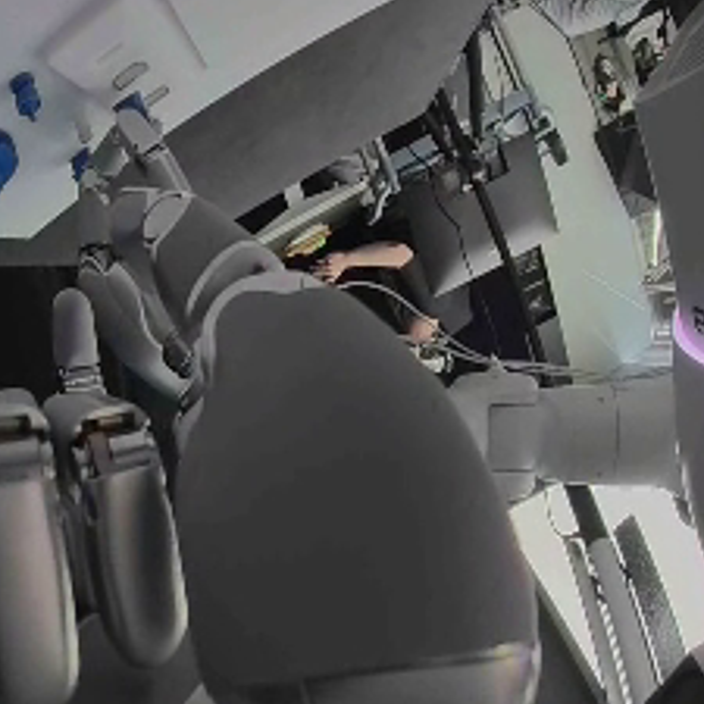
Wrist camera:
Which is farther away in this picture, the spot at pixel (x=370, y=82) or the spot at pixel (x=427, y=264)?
The spot at pixel (x=427, y=264).
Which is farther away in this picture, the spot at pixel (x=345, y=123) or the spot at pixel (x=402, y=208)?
The spot at pixel (x=402, y=208).
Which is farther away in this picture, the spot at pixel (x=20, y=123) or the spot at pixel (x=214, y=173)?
The spot at pixel (x=214, y=173).
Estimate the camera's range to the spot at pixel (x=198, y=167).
~45.7 centimeters.
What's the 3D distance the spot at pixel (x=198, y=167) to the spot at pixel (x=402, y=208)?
~146.2 centimeters.
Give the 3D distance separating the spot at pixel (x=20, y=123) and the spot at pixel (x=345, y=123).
~49.8 centimeters.
